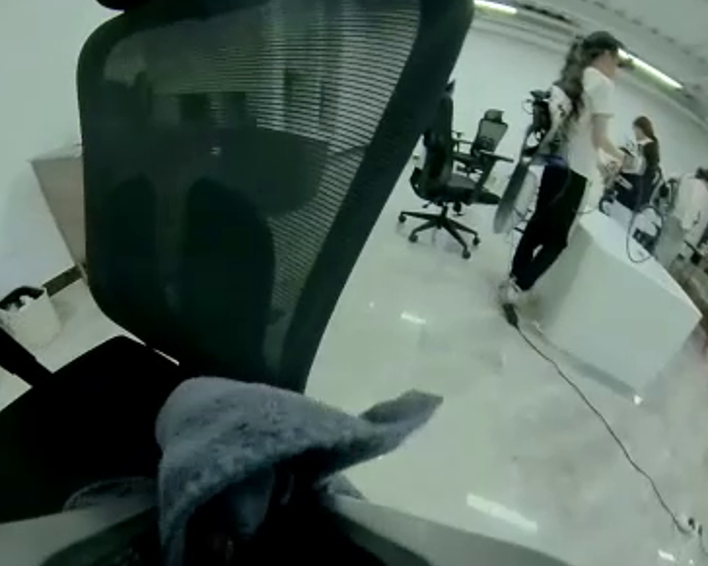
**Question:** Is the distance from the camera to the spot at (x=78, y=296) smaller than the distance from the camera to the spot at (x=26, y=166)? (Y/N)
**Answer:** N.

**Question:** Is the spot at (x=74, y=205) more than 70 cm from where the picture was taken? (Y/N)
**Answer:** Y.

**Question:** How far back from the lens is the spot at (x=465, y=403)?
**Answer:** 115.8 cm.

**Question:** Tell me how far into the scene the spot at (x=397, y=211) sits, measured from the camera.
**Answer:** 290.9 cm.

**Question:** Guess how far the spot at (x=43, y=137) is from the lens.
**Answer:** 90.0 cm.

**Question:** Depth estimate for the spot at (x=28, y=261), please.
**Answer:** 93.2 cm.

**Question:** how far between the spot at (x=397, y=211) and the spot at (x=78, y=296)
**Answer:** 266.6 cm.

